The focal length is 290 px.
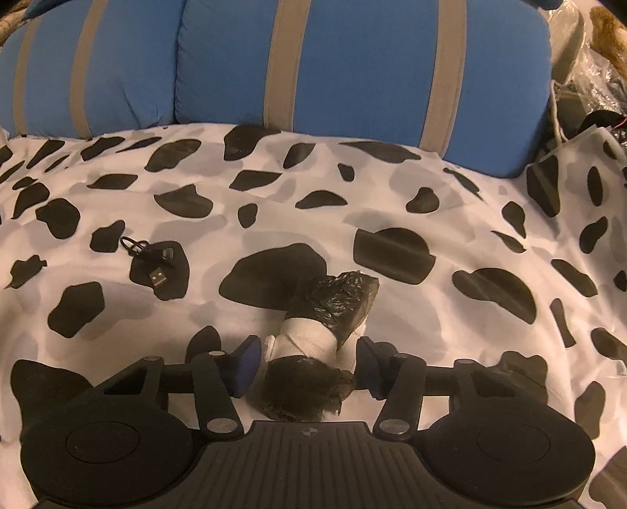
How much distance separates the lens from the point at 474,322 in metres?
0.196

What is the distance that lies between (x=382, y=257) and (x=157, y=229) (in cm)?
20.6

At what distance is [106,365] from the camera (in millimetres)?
157

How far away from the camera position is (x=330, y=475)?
4.4 cm

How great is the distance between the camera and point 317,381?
0.451ft

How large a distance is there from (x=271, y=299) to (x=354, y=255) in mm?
76

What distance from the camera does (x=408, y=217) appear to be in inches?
10.43

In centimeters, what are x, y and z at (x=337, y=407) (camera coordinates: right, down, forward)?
(1.5, 7.2, 14.4)

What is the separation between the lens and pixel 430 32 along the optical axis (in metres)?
0.265

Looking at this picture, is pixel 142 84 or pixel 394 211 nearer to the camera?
pixel 394 211

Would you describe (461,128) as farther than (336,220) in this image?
Yes

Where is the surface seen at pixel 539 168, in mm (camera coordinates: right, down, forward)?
(336, -151, 311)

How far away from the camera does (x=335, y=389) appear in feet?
0.464

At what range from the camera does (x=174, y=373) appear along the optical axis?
81 mm

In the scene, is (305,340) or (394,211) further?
(394,211)

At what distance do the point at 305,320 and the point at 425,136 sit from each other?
1.083 ft

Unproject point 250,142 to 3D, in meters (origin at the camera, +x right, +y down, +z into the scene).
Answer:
(-0.078, -0.174, 0.363)

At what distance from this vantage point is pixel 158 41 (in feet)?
1.041

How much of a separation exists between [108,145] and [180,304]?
0.369 meters

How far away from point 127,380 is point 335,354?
108mm

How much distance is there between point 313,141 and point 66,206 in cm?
32.3

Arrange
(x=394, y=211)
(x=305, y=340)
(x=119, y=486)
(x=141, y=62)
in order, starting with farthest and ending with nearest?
(x=141, y=62) > (x=394, y=211) > (x=305, y=340) > (x=119, y=486)

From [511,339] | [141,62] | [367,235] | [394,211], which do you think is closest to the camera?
[511,339]
